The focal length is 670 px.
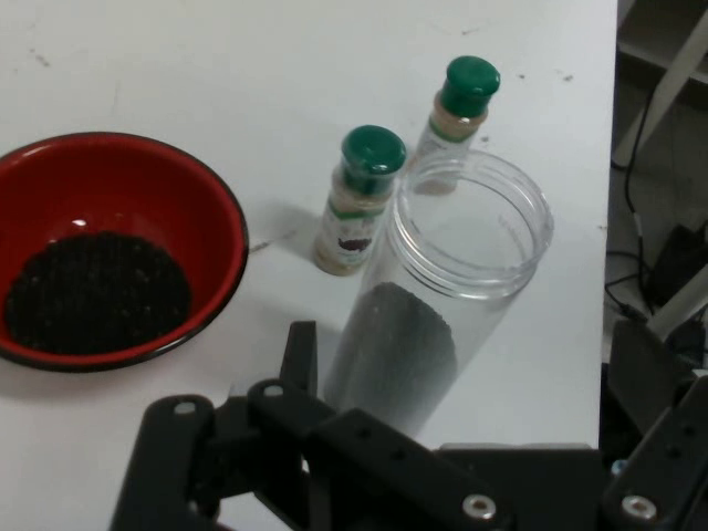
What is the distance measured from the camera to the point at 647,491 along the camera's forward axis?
9.8 centimetres

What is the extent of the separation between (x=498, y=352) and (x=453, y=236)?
20.6 centimetres

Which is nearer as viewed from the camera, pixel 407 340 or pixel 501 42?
pixel 407 340

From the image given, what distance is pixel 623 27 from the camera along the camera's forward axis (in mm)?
1355

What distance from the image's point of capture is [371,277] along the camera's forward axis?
0.29m

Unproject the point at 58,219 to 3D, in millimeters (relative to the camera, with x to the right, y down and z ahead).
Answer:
(-179, -27, 407)

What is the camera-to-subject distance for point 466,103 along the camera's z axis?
434 mm

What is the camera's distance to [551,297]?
0.47m

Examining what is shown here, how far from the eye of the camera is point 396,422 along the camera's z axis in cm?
34.0

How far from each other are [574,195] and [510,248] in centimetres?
31.1

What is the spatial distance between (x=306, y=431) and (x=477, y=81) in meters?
0.35

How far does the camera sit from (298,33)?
584mm

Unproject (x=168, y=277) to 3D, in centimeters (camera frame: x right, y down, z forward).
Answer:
(-11.3, 0.8, 40.7)

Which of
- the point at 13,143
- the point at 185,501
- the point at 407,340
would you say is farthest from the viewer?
the point at 13,143

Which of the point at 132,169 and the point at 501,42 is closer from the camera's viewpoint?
the point at 132,169

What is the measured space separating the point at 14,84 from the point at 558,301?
41.9 centimetres

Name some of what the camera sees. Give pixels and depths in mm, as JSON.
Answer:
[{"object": "lidless jar", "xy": [443, 300], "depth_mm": 254}]

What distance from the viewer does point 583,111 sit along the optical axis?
23.58 inches
